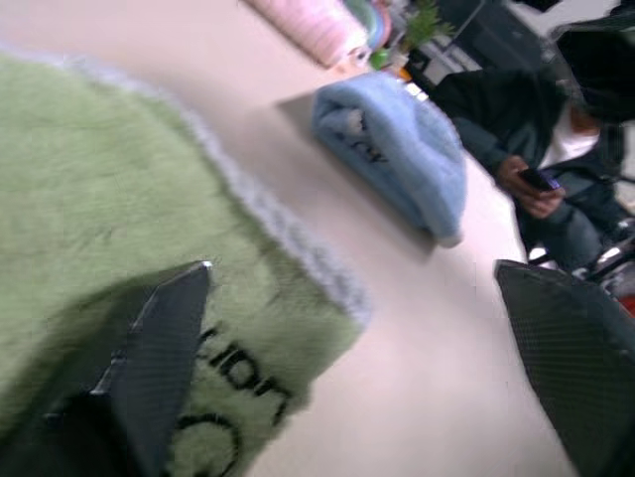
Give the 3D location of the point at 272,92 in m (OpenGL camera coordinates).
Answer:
(-0.038, 0.122, -0.317)

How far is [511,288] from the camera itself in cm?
9.7

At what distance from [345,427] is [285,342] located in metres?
0.052

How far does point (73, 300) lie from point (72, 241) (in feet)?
0.047

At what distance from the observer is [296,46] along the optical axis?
0.458m

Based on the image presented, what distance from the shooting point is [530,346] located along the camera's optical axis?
0.086m

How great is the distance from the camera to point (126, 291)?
0.078 m

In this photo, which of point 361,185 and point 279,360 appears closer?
point 279,360

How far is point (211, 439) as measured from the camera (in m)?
0.086

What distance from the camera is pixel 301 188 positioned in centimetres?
24.4

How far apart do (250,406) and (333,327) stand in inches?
1.33

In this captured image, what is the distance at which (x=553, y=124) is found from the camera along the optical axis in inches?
35.66

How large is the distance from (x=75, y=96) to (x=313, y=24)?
0.408m

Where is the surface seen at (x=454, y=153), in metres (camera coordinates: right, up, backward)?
(0.126, 0.083, -0.362)

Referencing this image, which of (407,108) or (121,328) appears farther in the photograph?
(407,108)

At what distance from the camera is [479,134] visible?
36.28 inches

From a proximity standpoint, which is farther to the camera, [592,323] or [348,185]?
[348,185]

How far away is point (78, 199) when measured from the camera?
3.63 inches

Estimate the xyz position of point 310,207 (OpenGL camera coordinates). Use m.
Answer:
(-0.005, 0.021, -0.235)

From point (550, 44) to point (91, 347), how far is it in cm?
13.4

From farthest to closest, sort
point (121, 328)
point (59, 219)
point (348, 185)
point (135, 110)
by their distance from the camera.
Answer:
point (348, 185), point (135, 110), point (59, 219), point (121, 328)

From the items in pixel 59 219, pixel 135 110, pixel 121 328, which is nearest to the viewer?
pixel 121 328

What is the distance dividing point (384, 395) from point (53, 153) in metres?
0.145
